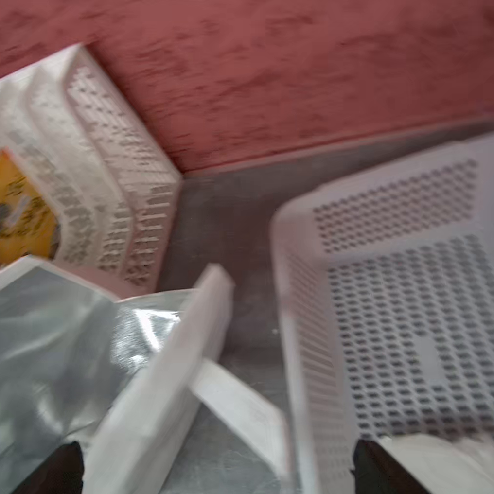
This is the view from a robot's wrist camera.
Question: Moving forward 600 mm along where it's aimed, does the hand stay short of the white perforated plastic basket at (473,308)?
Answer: No

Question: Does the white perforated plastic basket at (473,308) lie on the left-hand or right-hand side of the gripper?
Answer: right

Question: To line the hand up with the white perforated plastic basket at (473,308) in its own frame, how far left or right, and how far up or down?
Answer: 279 mm right, 101 mm down

